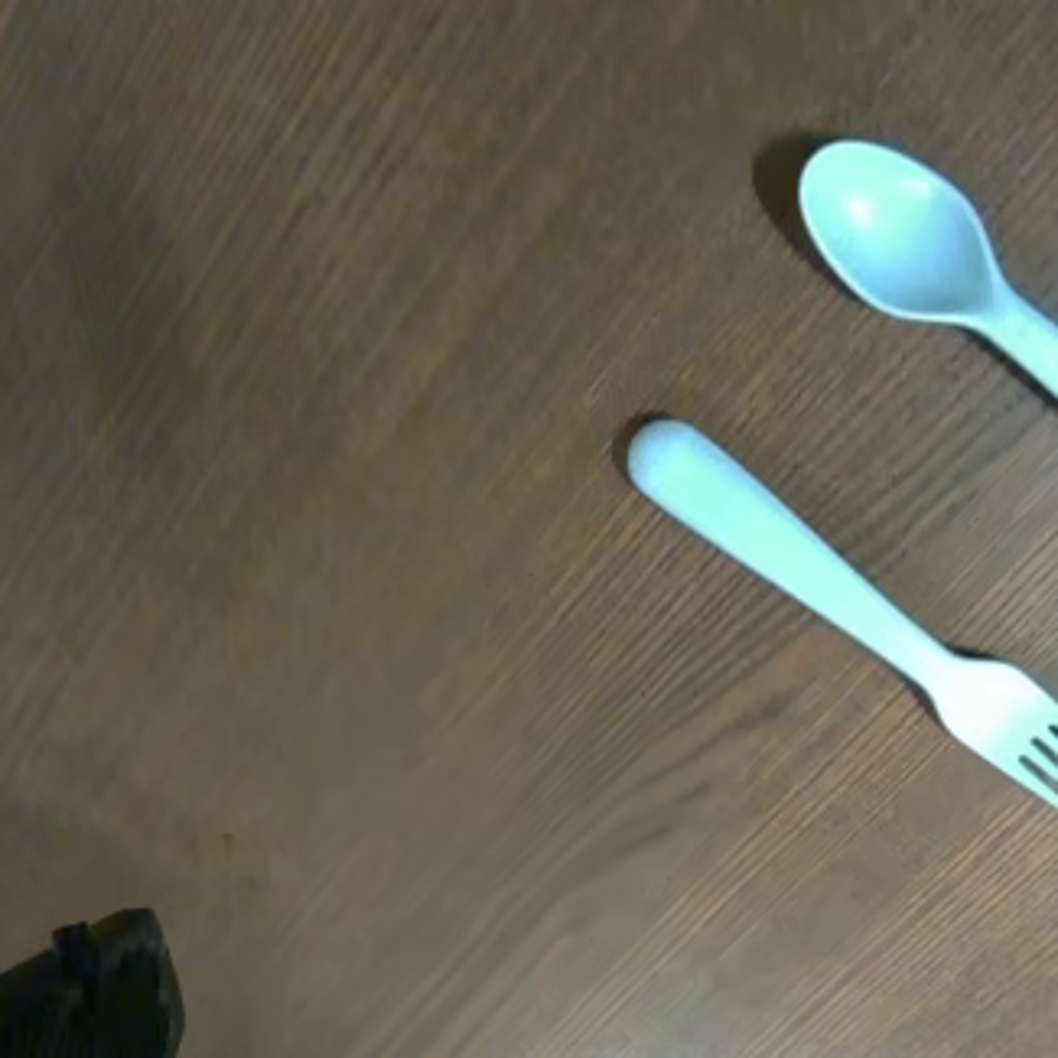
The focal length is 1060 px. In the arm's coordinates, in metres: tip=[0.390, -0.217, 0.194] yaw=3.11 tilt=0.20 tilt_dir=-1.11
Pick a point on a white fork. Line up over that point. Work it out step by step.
White fork: pixel (994, 704)
Spot straight below the gripper: (758, 533)
Gap right in the image: about 0.067 m
Gap up in the image: about -0.047 m
Image right, in the arm's axes = (cos(yaw), sin(yaw)) = (cos(3.11), sin(3.11)) = (-1.000, 0.032)
Image up, in the arm's axes = (-sin(yaw), cos(yaw)) = (-0.032, -1.000)
Move = gap right * image right + gap up * image up = 0.067 * (-1.000, 0.032) + (-0.047) * (-0.032, -1.000) = (-0.065, 0.049) m
New position = tip + move = (0.390, -0.217) + (-0.065, 0.049) = (0.325, -0.168) m
Distance to move = sqrt((-0.065)^2 + 0.049^2) = 0.081 m
Lined up before the move (within 0.02 m)? 0.081 >= 0.02, so no
